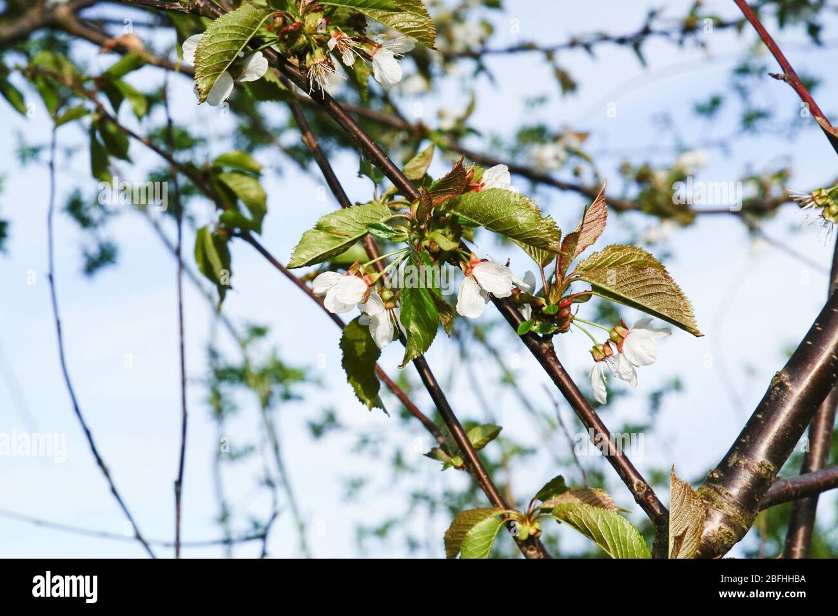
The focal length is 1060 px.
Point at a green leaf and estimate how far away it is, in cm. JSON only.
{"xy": [637, 284], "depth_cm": 51.8}
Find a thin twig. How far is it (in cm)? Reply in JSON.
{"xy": [179, 316], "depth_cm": 72.5}
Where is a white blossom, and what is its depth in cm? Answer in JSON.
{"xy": [483, 287], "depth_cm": 51.1}
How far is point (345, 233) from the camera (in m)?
0.525
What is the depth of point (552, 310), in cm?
52.1
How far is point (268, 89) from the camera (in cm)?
63.9
